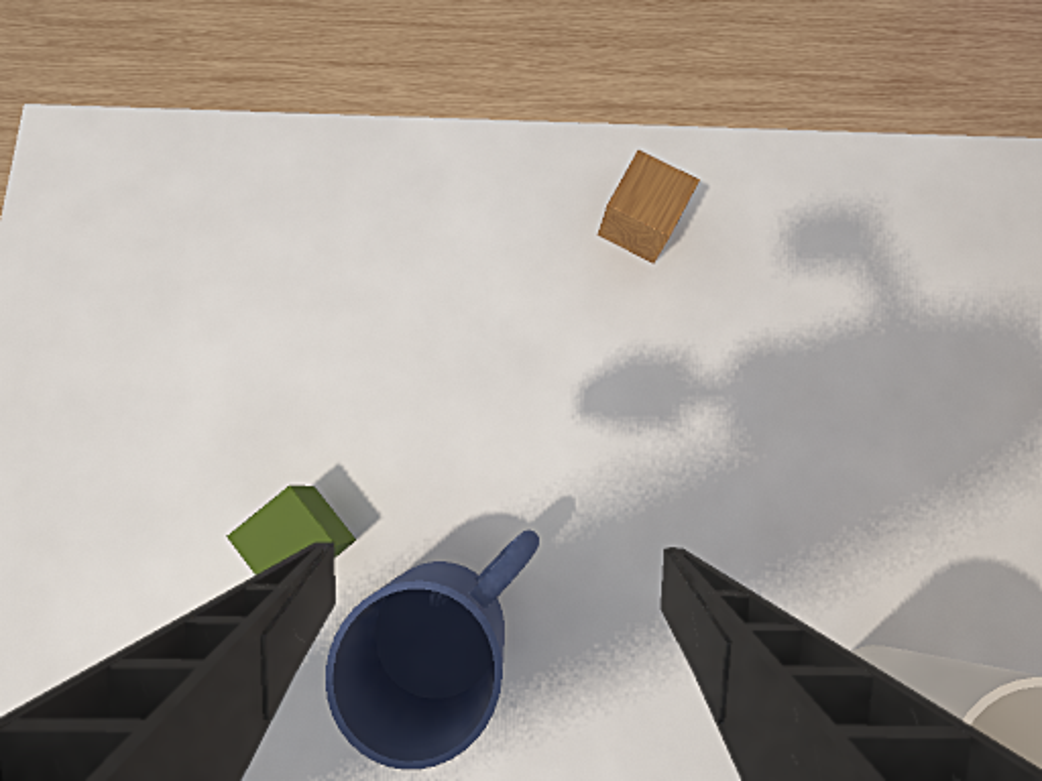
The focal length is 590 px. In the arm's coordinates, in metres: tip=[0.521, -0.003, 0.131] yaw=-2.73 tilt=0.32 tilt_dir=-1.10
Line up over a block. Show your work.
Block: at (287, 527)
Going straight down, the gripper lands at: (507, 532)
Error right in the picture ≈ -0.103 m
Error up in the picture ≈ 0.001 m
Picture right, in the arm's axes = (cos(yaw), sin(yaw)) = (cos(-2.73), sin(-2.73)) = (-0.916, -0.400)
Picture up, in the arm's axes = (-sin(yaw), cos(yaw)) = (0.400, -0.916)
Move = error right × picture right + error up × picture up = -0.103 × (-0.916, -0.400) + 0.001 × (0.400, -0.916) = (0.095, 0.040) m
New position = tip + move = (0.521, -0.003) + (0.095, 0.040) = (0.616, 0.037) m
Length of the move = √(0.095² + 0.040²) = 0.103 m
Lined up already (within 0.02 m)? 0.103 ≥ 0.02, so no
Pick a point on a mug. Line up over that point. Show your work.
Mug: at (424, 659)
Going straight down, the gripper lands at: (507, 532)
Error right in the picture ≈ -0.040 m
Error up in the picture ≈ -0.064 m
Picture right, in the arm's axes = (cos(yaw), sin(yaw)) = (cos(-2.73), sin(-2.73)) = (-0.916, -0.400)
Picture up, in the arm's axes = (-sin(yaw), cos(yaw)) = (0.400, -0.916)
Move = error right × picture right + error up × picture up = -0.040 × (-0.916, -0.400) + (-0.064) × (0.400, -0.916) = (0.011, 0.075) m
New position = tip + move = (0.521, -0.003) + (0.011, 0.075) = (0.532, 0.072) m
Length of the move = √(0.011² + 0.075²) = 0.076 m
Lined up already (within 0.02 m)? 0.076 ≥ 0.02, so no
